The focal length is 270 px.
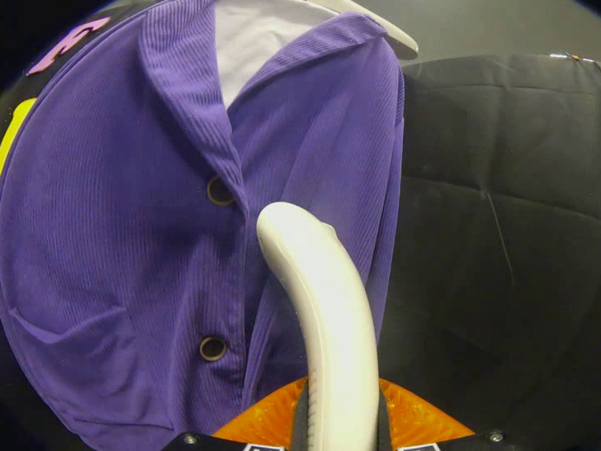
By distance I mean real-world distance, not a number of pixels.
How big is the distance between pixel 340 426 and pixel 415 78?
1.014 m

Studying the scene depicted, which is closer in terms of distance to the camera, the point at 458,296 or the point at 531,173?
the point at 531,173

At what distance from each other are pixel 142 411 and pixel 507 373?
63.0 centimetres

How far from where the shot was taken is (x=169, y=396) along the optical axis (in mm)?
153

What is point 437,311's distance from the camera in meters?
0.538

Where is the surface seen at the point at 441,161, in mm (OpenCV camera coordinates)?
(348, -201, 609)

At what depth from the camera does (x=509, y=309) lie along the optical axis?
0.393 m

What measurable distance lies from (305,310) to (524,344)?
0.531 m

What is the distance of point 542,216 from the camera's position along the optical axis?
36.4cm

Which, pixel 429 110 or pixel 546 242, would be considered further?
pixel 429 110

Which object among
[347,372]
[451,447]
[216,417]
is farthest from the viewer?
[216,417]

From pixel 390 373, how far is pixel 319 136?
27.92 inches

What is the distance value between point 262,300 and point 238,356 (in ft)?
0.171

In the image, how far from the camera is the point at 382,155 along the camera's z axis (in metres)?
0.223

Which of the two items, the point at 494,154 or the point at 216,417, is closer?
the point at 216,417

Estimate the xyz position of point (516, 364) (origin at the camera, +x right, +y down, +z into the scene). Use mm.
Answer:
(431, 310, 344)

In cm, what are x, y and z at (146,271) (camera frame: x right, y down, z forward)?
(-10.7, 3.1, 16.2)

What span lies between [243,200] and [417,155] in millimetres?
650

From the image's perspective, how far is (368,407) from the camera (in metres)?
0.083

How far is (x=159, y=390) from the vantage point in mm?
155

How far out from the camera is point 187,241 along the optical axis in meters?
0.169

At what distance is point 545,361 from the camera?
11.47 inches

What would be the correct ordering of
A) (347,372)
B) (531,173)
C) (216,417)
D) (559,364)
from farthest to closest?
1. (531,173)
2. (559,364)
3. (216,417)
4. (347,372)
